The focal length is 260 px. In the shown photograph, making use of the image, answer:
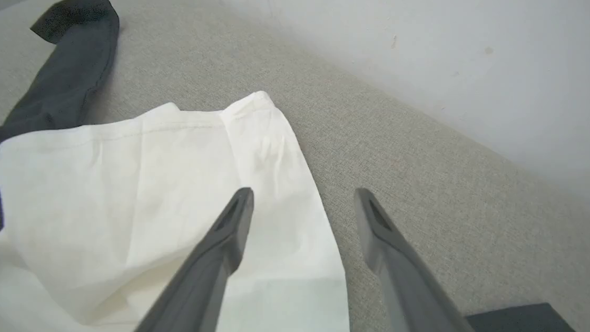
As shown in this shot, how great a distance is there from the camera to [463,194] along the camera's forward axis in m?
0.25

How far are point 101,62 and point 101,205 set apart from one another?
0.688ft

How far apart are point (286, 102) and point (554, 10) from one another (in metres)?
0.32

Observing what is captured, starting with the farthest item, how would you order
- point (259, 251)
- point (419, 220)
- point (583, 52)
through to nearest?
point (583, 52), point (419, 220), point (259, 251)

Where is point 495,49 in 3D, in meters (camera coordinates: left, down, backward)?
(-0.262, -0.152, -0.319)

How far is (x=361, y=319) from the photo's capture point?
17.5cm

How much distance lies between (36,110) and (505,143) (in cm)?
59.6

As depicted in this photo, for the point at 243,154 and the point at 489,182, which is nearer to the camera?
the point at 243,154

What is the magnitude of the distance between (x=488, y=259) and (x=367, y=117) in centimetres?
18.1

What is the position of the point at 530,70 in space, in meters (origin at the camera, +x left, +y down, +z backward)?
(-0.303, -0.122, -0.310)

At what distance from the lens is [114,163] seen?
0.634 feet

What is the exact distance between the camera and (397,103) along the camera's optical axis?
1.079ft

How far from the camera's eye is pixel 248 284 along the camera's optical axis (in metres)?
0.18

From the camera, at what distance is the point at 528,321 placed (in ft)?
0.58

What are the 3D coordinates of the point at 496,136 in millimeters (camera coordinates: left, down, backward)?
(-320, -46, -394)

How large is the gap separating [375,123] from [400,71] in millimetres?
188

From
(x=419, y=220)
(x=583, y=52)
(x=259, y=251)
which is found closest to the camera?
(x=259, y=251)

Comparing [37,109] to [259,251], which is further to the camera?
[37,109]

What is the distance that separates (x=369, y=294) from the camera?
184 millimetres

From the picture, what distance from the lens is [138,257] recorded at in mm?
158

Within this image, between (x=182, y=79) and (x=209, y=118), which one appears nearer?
(x=209, y=118)

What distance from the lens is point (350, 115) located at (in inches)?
11.70

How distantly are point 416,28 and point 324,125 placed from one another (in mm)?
228
